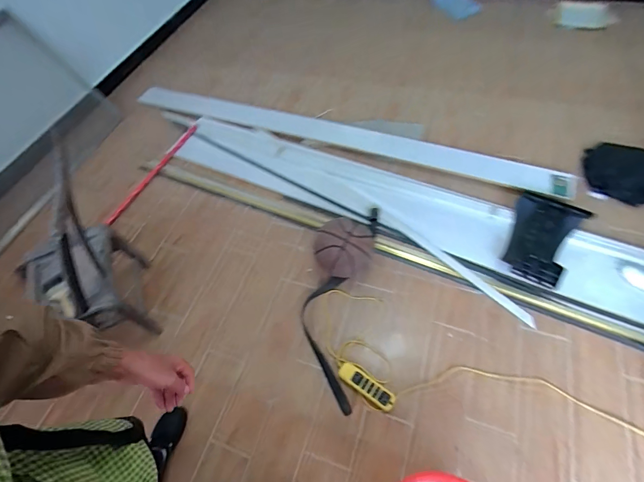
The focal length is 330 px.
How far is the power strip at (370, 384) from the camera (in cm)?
109.8
